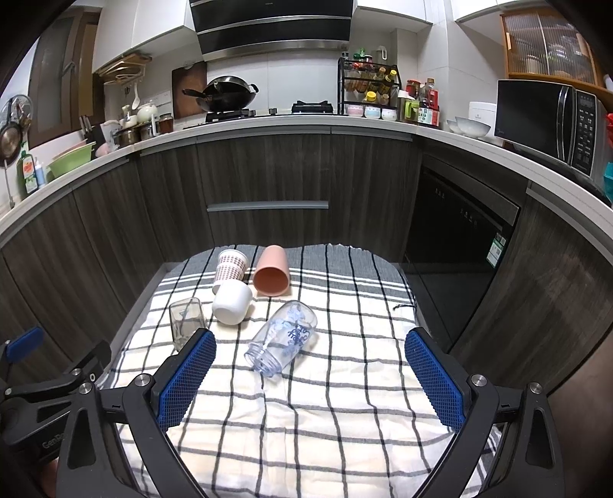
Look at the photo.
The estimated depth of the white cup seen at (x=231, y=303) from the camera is 39.9 cm.
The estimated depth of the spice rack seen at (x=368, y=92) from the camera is 102.3 cm.
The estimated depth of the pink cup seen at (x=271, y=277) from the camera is 50.2 cm.
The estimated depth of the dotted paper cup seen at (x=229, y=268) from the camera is 48.0 cm.
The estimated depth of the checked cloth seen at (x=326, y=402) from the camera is 30.5 cm.
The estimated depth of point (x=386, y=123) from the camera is 83.0 cm.
